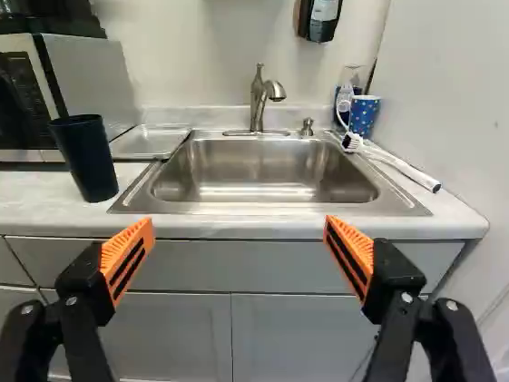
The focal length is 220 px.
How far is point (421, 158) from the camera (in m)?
0.566
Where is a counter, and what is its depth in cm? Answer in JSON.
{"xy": [20, 200], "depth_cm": 46.5}
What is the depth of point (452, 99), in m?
0.475
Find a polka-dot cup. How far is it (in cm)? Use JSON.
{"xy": [364, 116], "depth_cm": 73.1}
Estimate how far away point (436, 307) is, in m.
0.102
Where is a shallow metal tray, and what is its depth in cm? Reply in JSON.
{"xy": [149, 142], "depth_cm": 78.8}
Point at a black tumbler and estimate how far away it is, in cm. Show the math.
Pixel: (86, 157)
Edge pixels: (73, 115), (98, 201)
Span in the image = sqrt((98 - 73)^2 + (201 - 115)^2) = 90 px
True span: about 18.3 cm
Depth = focal length * true span / span in the image = 220 * 18.3 / 90 = 44.7 cm
